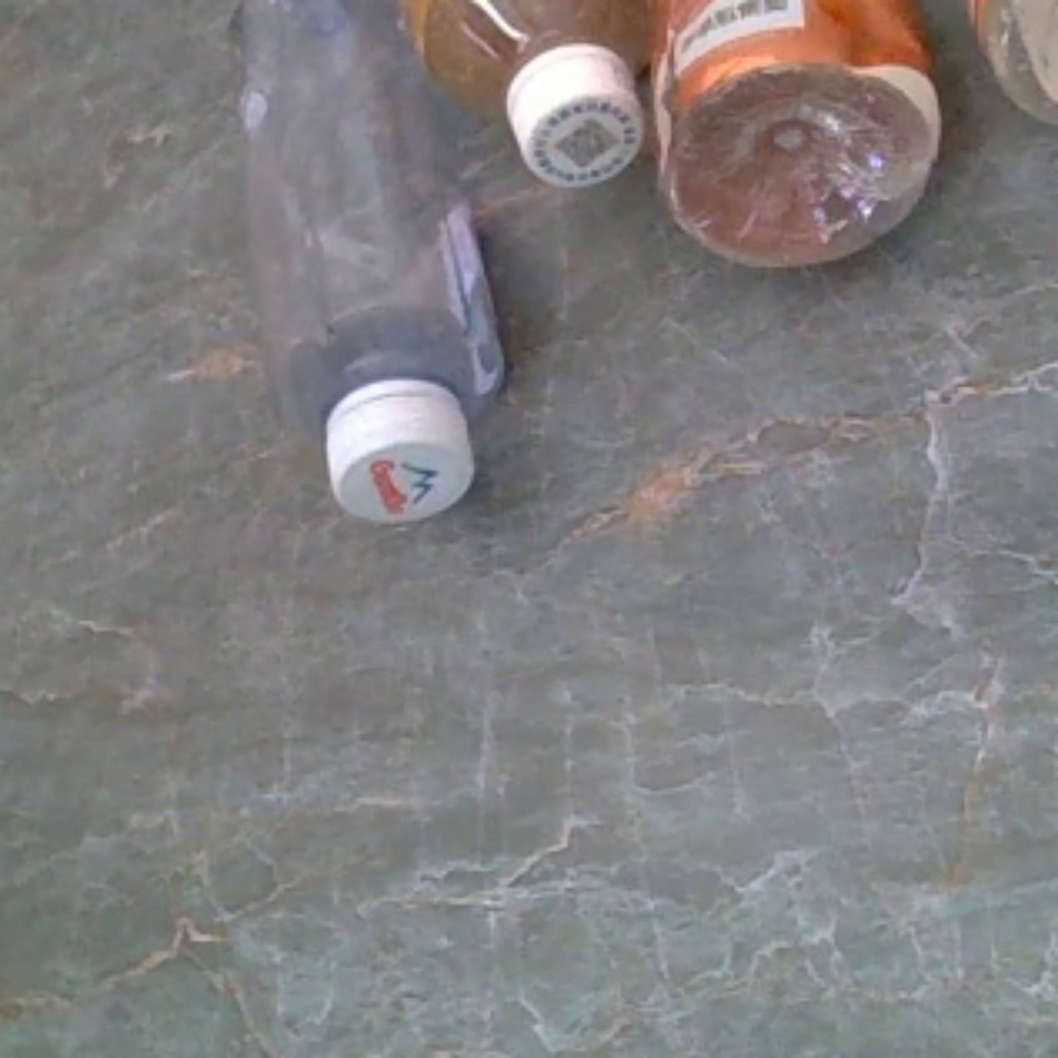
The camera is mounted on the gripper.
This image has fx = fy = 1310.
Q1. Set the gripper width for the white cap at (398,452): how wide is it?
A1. 3.1 cm

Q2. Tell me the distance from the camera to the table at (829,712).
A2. 24.6 cm

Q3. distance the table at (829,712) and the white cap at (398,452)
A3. 10.5 cm

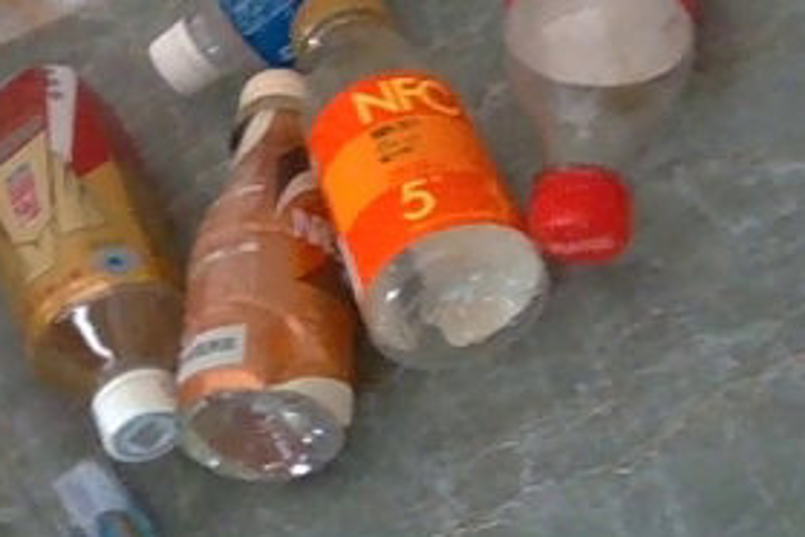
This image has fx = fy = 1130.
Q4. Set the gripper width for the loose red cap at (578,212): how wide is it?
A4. 3.0 cm

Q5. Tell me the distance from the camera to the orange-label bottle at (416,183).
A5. 35.0 cm

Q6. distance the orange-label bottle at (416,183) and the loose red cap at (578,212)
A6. 4.9 cm

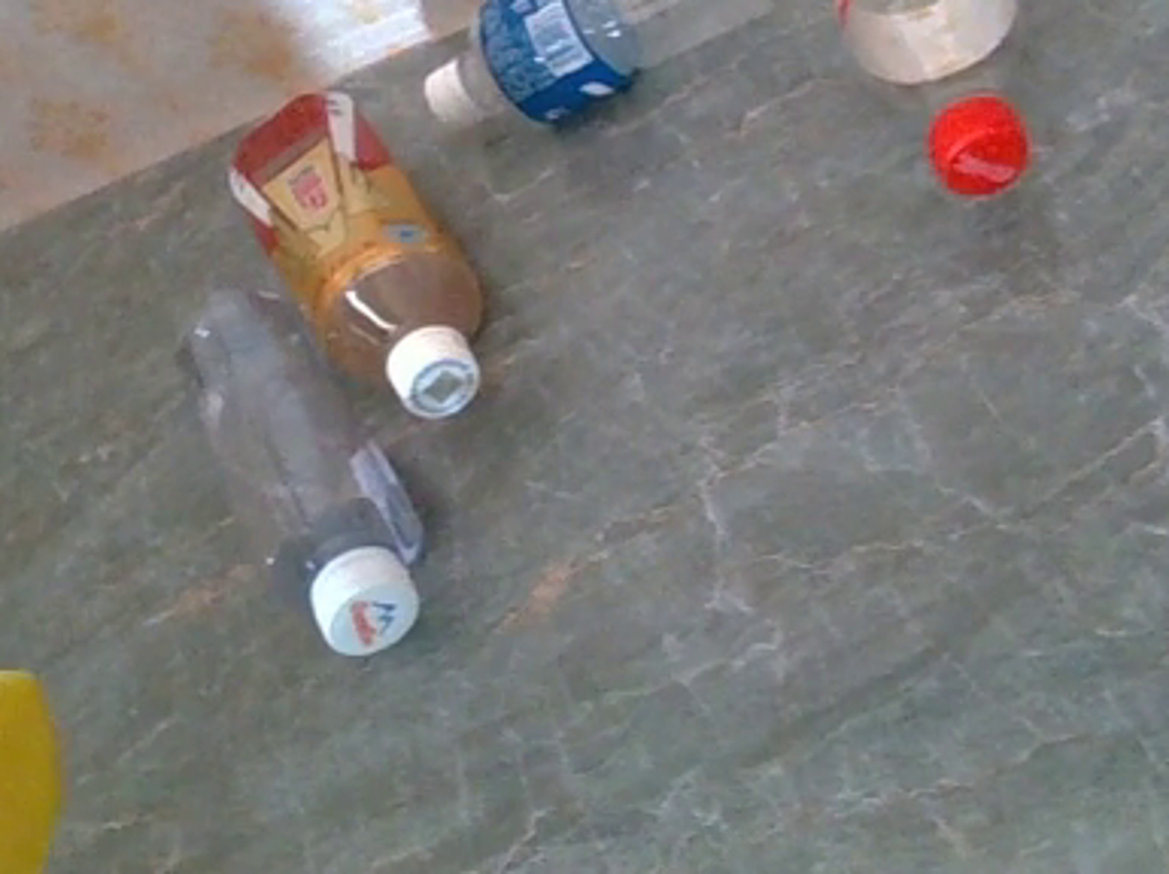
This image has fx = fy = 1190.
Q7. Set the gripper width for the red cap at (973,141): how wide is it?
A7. 3.1 cm

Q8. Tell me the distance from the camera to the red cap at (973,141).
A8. 36.9 cm

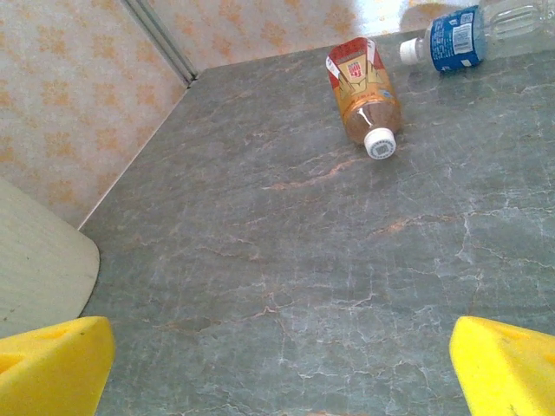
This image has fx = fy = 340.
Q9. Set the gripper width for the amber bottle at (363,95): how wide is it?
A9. 6.3 cm

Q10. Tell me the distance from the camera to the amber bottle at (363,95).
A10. 36.5 cm

